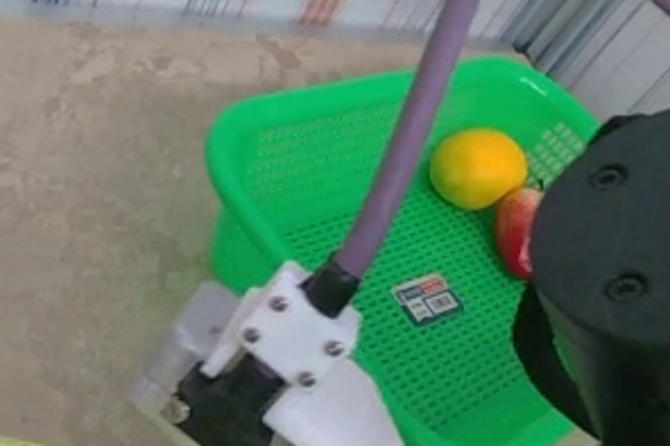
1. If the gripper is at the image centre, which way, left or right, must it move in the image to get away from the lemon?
Left.
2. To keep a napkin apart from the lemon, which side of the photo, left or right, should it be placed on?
Left.
